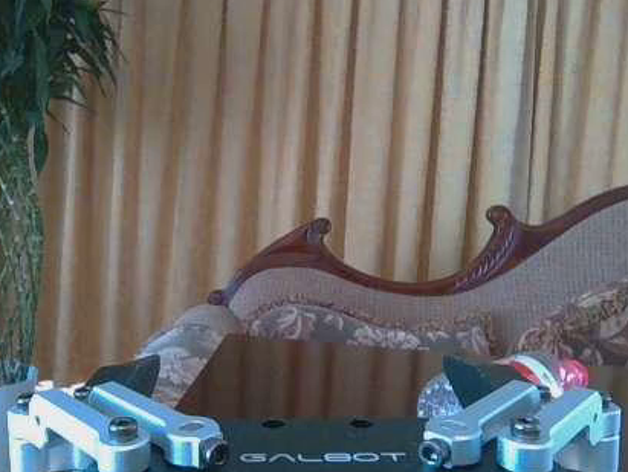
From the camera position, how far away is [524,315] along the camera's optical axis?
182.1 centimetres

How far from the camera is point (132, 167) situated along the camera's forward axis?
241.5cm

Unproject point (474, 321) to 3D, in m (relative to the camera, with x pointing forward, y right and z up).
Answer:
(1.768, 0.461, -0.247)

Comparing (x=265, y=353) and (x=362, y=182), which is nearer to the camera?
(x=265, y=353)

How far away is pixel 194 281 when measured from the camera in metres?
2.48

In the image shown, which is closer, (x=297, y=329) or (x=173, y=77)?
(x=297, y=329)

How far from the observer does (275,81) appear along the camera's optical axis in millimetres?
2392

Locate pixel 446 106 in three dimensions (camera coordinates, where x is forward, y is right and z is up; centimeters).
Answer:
(236.5, 51.5, 50.6)

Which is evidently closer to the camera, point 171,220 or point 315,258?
point 315,258

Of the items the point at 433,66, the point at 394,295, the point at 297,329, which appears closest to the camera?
the point at 297,329

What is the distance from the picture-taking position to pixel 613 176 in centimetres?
238.8

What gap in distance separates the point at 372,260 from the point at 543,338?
2.907 ft

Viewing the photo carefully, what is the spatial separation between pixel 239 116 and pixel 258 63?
8.95 inches

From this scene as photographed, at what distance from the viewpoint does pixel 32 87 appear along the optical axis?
1705 millimetres

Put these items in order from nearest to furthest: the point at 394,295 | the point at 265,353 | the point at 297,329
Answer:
the point at 265,353 → the point at 297,329 → the point at 394,295

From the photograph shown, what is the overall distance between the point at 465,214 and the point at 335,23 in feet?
2.98

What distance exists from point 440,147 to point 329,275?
0.81 m

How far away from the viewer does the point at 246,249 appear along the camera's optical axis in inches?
96.00

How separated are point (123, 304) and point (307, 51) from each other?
1279 millimetres

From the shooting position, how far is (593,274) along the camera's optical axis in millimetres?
1828

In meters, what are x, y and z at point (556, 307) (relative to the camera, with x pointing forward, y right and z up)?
(1.755, 0.690, -0.204)

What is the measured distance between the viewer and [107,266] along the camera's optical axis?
7.954 feet

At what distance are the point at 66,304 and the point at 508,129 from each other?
1.89 m
